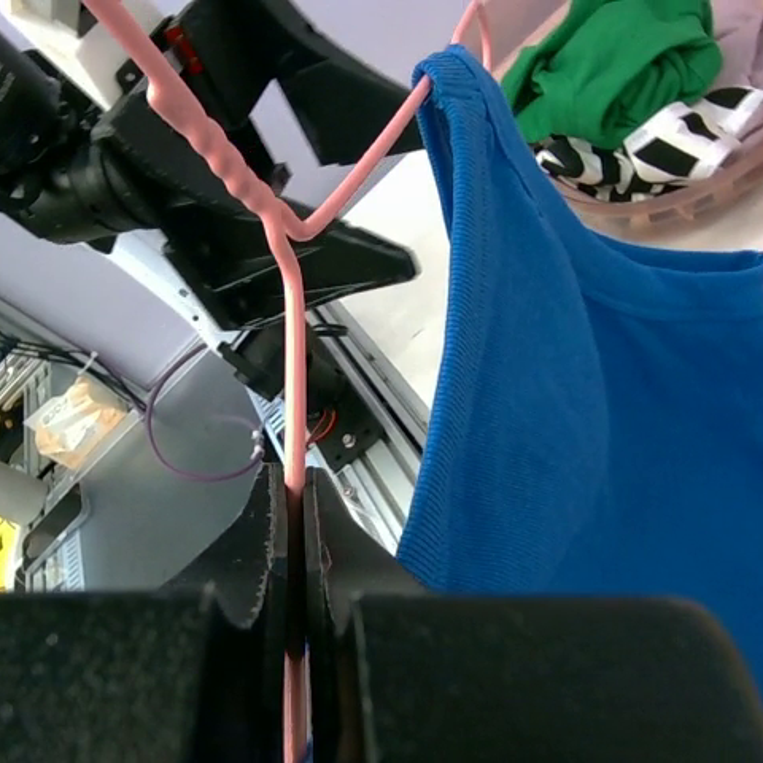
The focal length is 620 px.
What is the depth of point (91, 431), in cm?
97.4
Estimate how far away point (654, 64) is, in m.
0.485
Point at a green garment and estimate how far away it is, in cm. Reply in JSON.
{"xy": [620, 59], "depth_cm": 48.2}
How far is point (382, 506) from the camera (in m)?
0.594
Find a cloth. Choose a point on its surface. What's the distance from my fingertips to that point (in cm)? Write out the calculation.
Where the fingertips would meet: at (299, 469), depth ≈ 14.9 cm
Cloth: at (684, 143), depth ≈ 44.1 cm
Forward = object depth - fingertip depth = 44.1 - 14.9 = 29.2 cm
Right of the fingertips ≈ 27.2 cm
Down from the fingertips ≈ -19.4 cm
Distance = sqrt(forward^2 + right^2 + down^2) = sqrt(29.2^2 + 27.2^2 + (-19.4)^2) = 44.4 cm
